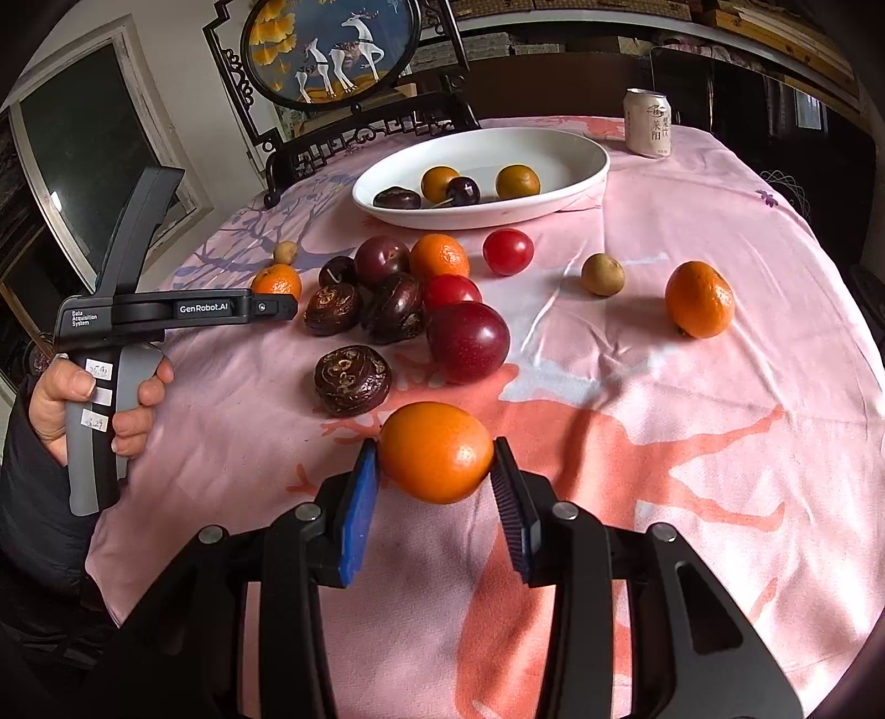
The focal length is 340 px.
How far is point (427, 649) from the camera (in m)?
0.090
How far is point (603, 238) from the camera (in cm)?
21.5
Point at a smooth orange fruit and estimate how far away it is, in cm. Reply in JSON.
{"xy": [436, 451], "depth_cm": 10.4}
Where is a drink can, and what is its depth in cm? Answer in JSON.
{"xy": [647, 123], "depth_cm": 28.0}
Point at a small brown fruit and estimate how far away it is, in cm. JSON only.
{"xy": [603, 274], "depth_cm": 16.9}
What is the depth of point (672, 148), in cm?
32.5
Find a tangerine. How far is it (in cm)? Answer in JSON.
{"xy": [700, 299], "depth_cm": 12.6}
